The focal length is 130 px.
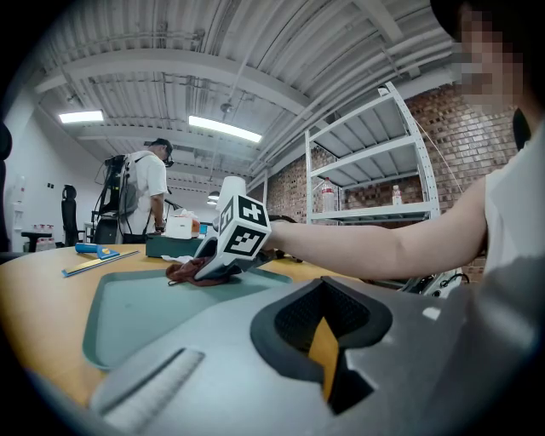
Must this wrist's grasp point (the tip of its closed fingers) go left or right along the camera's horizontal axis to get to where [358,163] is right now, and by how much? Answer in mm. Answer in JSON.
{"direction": "right", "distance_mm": 739}

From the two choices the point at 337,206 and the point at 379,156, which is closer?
the point at 379,156

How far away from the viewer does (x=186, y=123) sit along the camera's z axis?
2.12 m

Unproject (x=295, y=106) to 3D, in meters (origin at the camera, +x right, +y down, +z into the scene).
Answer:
(0.323, -1.698, 1.618)

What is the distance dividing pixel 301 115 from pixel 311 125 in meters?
0.33

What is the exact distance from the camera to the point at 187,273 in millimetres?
221

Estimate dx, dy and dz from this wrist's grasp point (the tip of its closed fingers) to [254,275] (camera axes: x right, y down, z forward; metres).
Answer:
(-0.064, 0.105, 0.217)

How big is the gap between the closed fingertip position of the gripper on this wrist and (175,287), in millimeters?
235

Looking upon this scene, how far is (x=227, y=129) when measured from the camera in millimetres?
1737

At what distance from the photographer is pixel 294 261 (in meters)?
0.52

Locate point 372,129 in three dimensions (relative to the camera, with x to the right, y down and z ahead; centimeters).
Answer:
(97.8, -87.4, 96.0)

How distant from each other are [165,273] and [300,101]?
238.6 cm

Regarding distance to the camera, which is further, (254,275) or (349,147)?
(349,147)

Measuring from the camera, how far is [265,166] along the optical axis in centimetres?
374.7

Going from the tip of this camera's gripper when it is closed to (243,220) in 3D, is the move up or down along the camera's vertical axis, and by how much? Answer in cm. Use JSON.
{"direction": "up", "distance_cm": 4.8}

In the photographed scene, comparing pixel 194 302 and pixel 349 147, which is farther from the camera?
pixel 349 147

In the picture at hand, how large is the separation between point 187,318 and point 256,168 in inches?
161.04

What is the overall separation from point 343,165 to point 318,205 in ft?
3.62

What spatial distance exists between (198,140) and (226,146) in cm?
69.7

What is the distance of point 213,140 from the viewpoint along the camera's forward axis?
275.0cm

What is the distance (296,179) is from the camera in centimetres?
268.1

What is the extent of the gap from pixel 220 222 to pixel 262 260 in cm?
12.6

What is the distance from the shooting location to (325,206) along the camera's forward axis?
1078 mm

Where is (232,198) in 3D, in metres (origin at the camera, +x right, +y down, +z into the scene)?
(-0.066, -0.028, 0.196)

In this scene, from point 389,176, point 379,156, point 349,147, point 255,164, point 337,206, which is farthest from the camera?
point 255,164

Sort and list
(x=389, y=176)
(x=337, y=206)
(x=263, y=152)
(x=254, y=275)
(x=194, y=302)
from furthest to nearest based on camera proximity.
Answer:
(x=263, y=152)
(x=337, y=206)
(x=389, y=176)
(x=254, y=275)
(x=194, y=302)

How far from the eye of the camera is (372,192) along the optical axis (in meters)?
1.36
